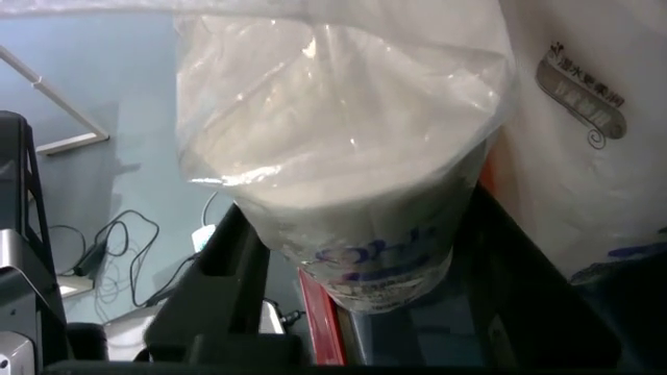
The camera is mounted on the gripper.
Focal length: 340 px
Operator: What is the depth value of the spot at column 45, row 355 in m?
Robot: Roughly 0.36 m.
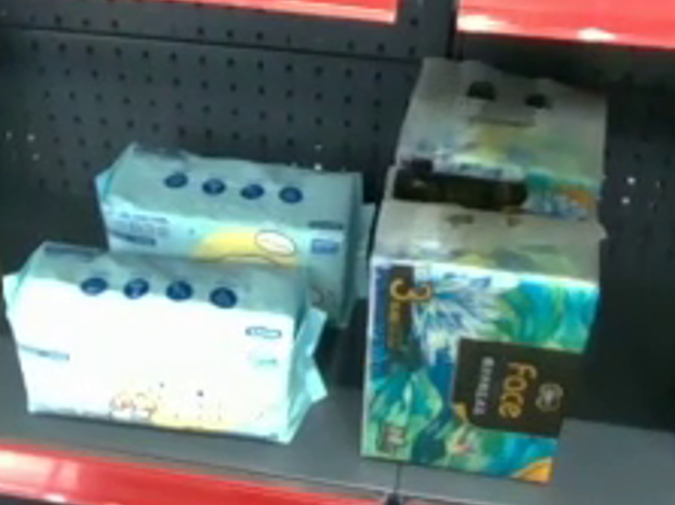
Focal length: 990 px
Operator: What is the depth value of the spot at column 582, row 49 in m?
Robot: Roughly 0.78 m.
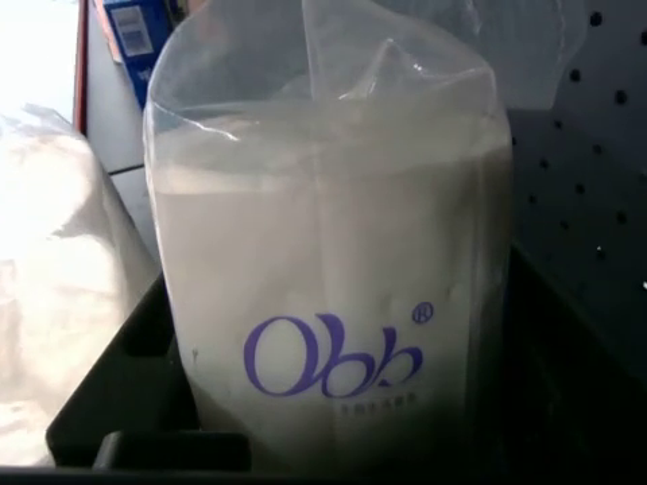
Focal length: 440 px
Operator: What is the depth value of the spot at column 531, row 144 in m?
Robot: Roughly 0.26 m.
